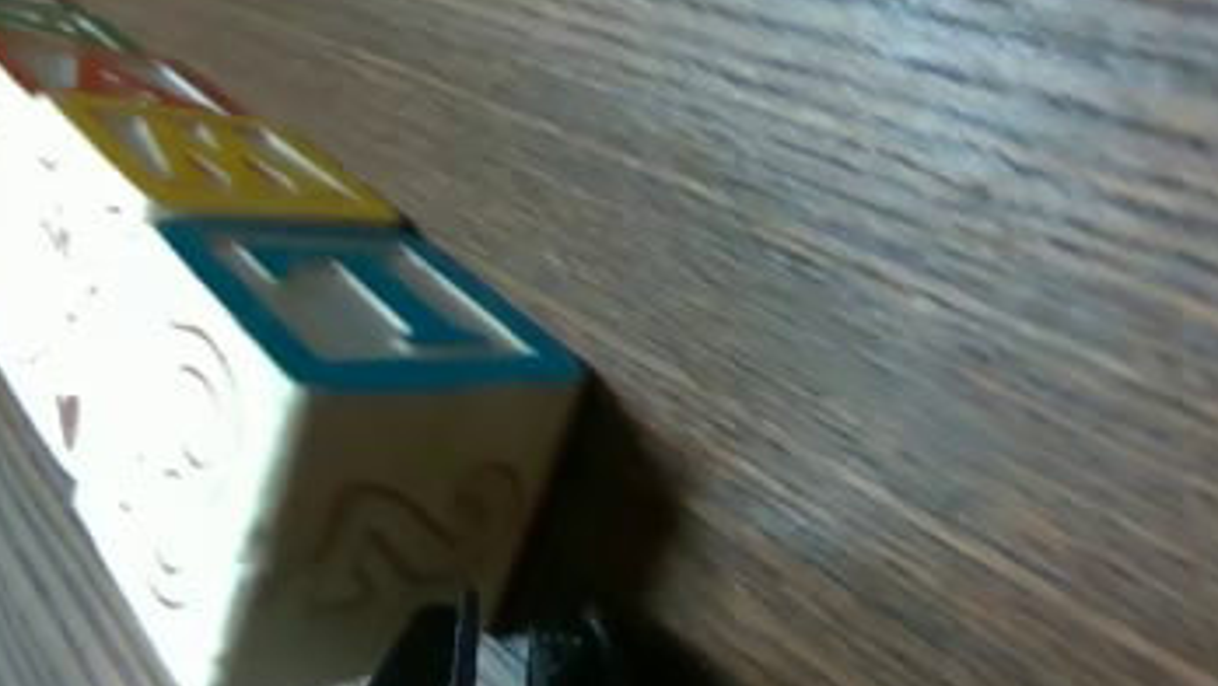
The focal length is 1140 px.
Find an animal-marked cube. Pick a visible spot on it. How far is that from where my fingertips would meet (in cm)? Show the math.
Where the fingertips would meet: pixel (497, 657), depth ≈ 9.5 cm
Animal-marked cube: pixel (320, 411), depth ≈ 8.1 cm
Ahead = object depth − fingertip depth = 8.1 − 9.5 = -1.4 cm
Right of the fingertips ≈ -1.3 cm
Down from the fingertips ≈ -2.3 cm
Total distance = √(ahead² + right² + down²) = √((-1.4)² + (-1.3)² + (-2.3)²) = 3.0 cm
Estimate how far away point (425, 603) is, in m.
0.10
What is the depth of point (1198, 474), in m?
0.07
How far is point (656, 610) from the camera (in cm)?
9.4
